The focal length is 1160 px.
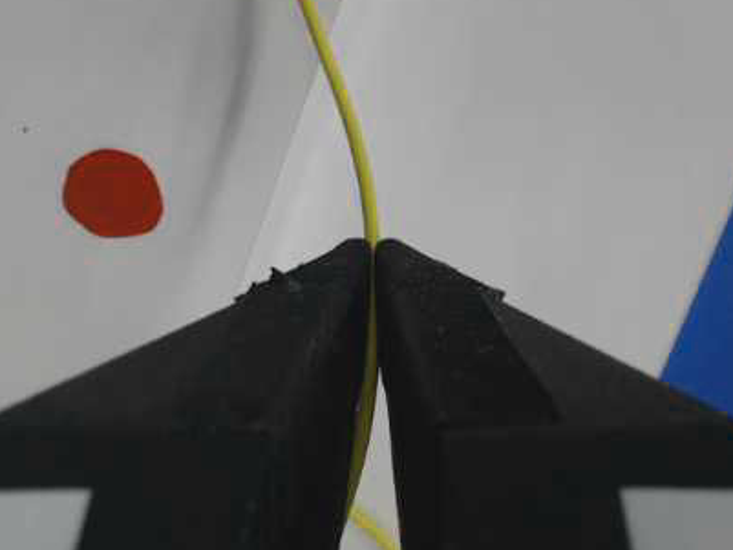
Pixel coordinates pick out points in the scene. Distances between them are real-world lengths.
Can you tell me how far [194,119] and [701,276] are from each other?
108mm

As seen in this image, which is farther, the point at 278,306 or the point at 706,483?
the point at 278,306

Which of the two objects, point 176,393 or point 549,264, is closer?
point 176,393

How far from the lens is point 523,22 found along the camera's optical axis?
0.216 meters

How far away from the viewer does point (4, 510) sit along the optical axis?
0.069 metres

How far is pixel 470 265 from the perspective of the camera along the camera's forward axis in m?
0.229

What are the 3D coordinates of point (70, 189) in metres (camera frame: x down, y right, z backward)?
(-0.014, -0.050, -0.194)

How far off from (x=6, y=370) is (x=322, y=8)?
0.084 meters

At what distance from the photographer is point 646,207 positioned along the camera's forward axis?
0.229 m

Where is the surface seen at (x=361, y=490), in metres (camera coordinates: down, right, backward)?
(0.044, -0.001, -0.241)

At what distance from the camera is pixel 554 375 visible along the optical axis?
94 millimetres

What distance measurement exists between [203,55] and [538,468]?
0.131 metres

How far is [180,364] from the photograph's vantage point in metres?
0.092

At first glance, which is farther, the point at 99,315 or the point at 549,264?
the point at 549,264

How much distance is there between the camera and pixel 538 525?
6.9 cm

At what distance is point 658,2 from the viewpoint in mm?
218

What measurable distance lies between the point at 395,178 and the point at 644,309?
58 mm

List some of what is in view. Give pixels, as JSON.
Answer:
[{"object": "solder", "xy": [324, 37]}]
